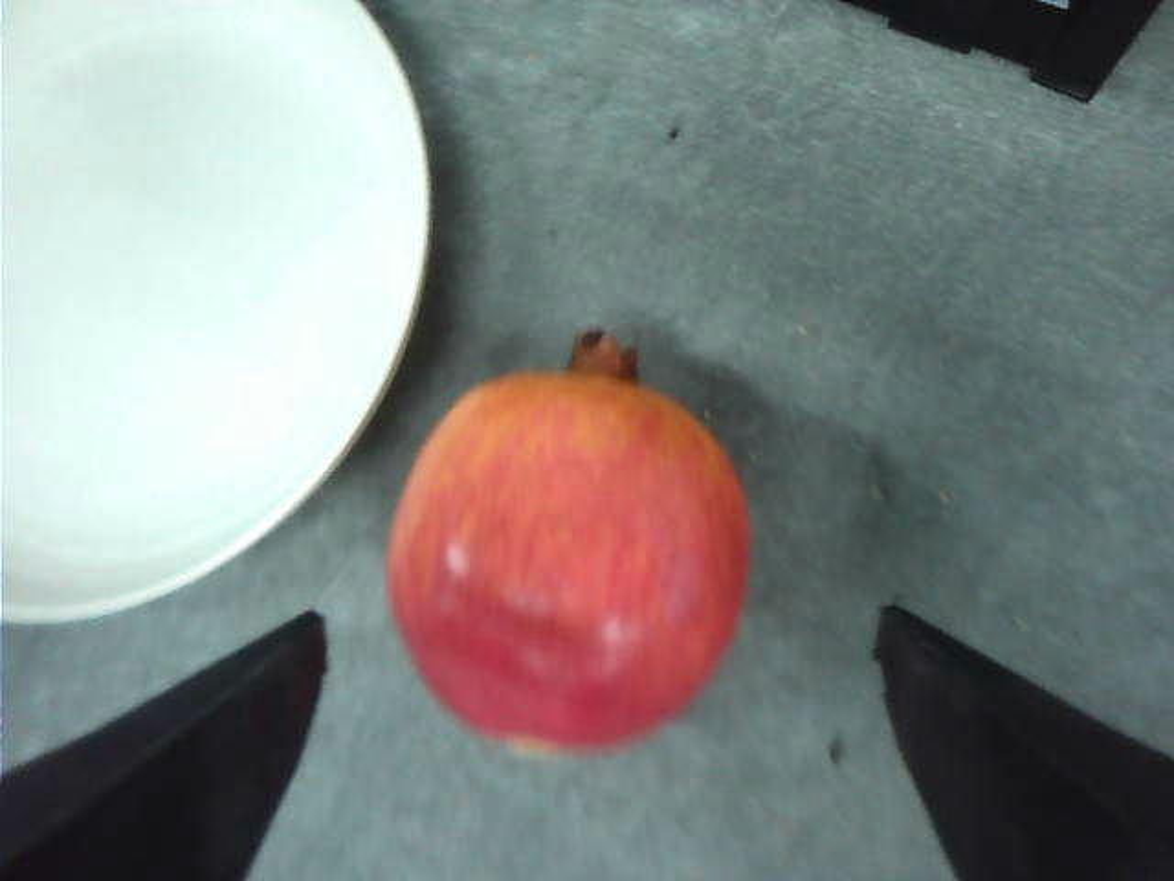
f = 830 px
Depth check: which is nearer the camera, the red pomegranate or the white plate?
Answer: red pomegranate
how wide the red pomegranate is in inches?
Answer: 2.9
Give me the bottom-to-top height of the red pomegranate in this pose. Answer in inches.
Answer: 2.9
